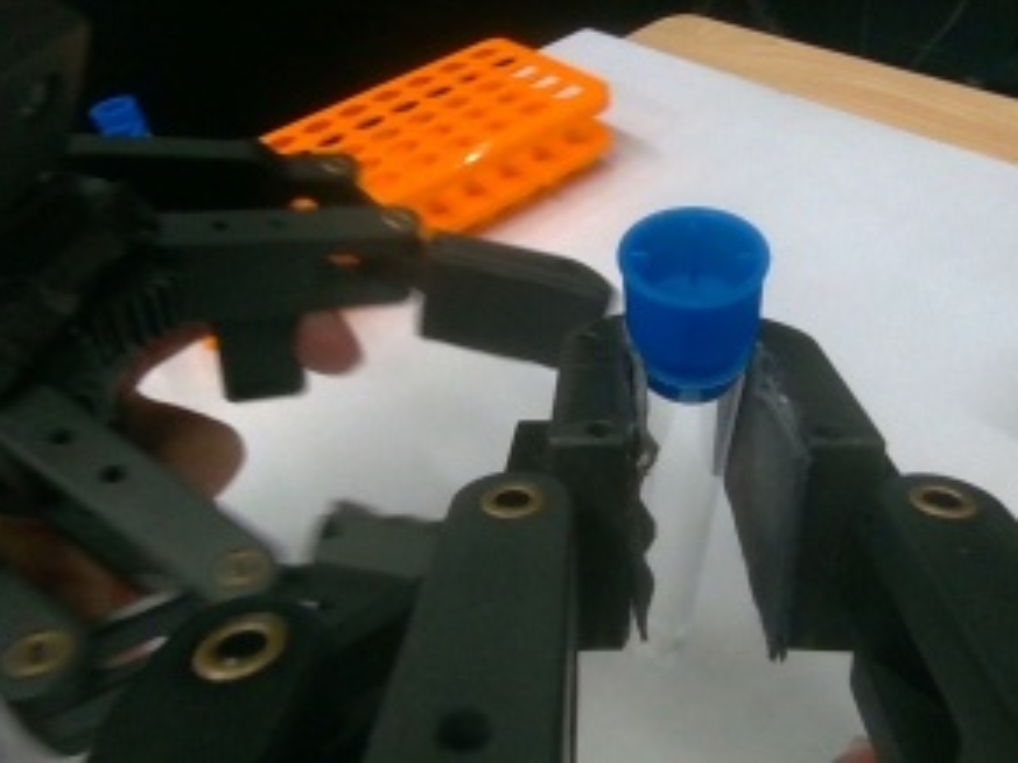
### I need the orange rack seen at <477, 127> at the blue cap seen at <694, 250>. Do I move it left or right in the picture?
Right.

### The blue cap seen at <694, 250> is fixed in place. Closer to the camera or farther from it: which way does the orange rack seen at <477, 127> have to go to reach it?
Closer.

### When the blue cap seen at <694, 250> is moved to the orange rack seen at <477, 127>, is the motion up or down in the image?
Up.

